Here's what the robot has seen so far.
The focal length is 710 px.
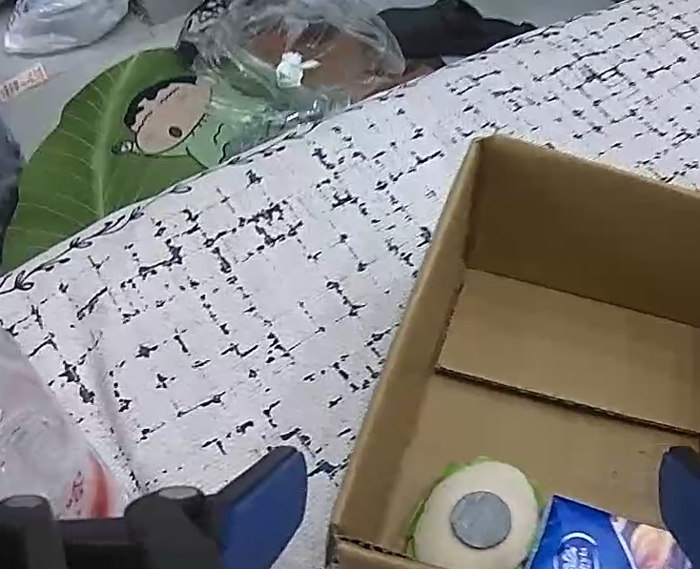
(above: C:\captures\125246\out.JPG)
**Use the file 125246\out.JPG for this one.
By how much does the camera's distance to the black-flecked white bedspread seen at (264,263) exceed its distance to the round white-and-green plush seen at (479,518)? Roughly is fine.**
0.11 meters

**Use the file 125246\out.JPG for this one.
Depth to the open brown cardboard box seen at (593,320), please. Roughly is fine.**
0.35 meters

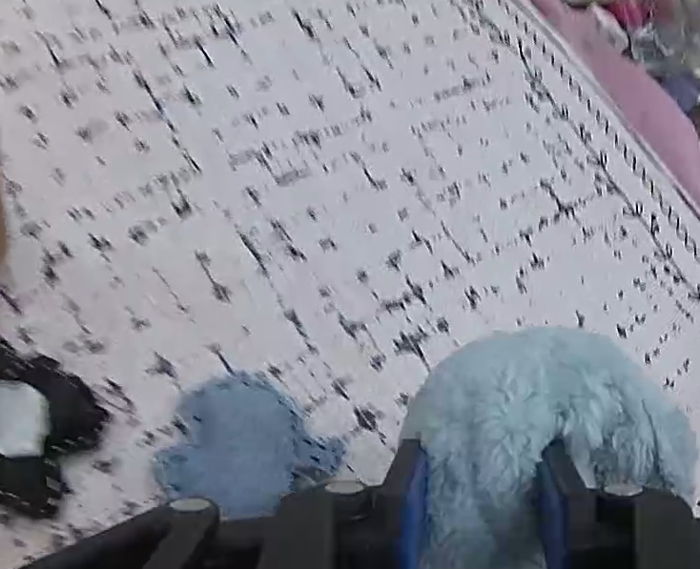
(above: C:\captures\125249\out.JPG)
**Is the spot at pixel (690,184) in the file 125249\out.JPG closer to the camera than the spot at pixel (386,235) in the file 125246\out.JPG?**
nope

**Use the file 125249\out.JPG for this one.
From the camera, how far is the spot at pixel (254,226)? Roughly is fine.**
0.31 meters

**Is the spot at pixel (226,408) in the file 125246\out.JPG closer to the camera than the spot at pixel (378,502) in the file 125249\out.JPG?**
nope

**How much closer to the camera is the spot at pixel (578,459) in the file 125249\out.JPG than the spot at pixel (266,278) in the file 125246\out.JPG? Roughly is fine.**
0.24 meters

